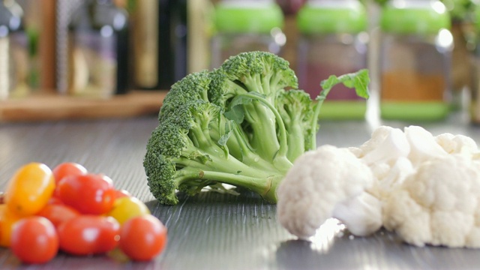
is the cherry tomato seen at (88, 235) thinner than 4 centimetres across
Yep.
Quick check: the yellow cherry tomato seen at (30, 189) wider than 1 centimetre?
Yep.
What length does the broccoli have? Report lengths in centimetres. No need to be exact. Number only.
16
